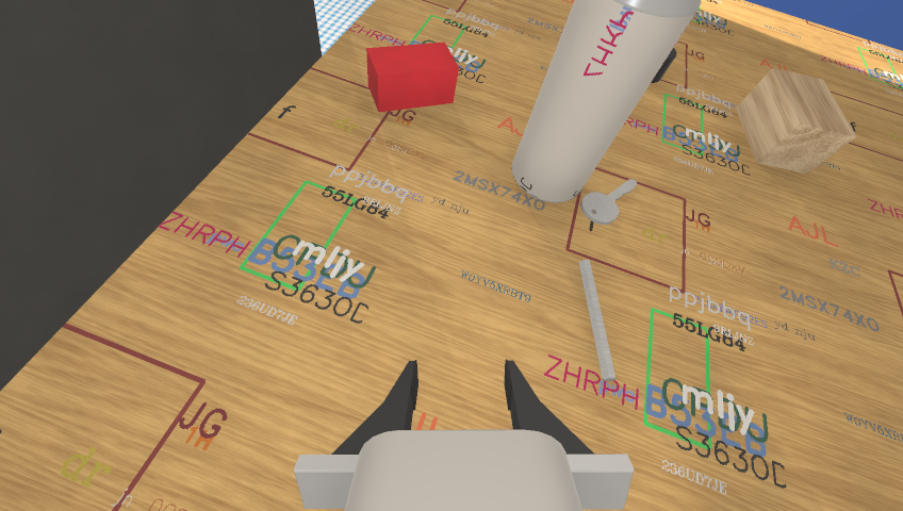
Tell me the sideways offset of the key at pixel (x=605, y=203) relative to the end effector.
10.3 cm to the right.
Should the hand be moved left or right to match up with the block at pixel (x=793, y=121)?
Right.
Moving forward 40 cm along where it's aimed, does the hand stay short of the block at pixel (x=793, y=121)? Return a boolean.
False
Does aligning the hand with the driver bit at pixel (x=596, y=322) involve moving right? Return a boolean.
True
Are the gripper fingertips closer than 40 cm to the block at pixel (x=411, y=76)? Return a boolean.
True
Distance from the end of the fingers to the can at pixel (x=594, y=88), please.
15.2 cm.
